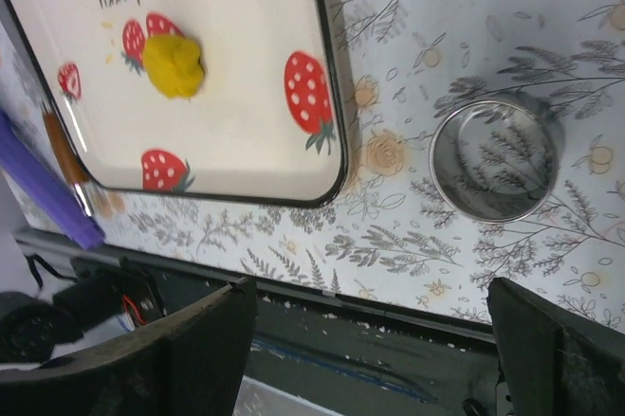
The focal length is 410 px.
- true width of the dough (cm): 4
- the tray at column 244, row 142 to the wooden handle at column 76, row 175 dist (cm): 26
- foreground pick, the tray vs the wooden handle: tray
